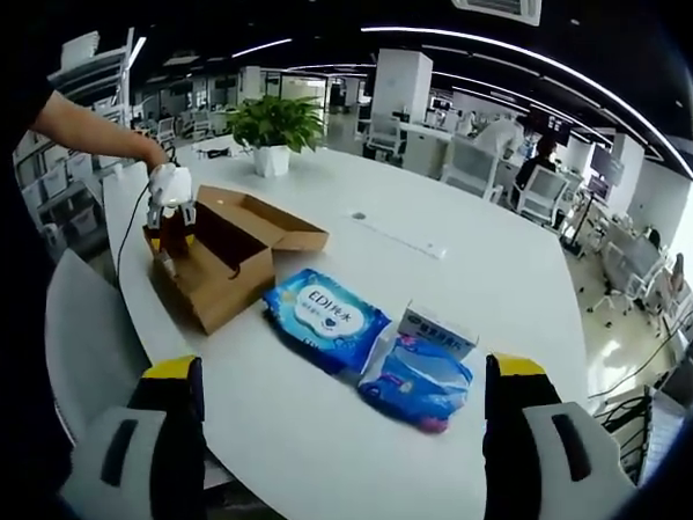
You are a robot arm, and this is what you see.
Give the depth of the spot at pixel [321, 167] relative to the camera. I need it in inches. 39.9 inches
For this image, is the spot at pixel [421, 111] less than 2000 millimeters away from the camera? no
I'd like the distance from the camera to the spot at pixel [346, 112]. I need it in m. 5.525 meters
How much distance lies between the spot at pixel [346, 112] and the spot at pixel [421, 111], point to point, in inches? 76.7 inches
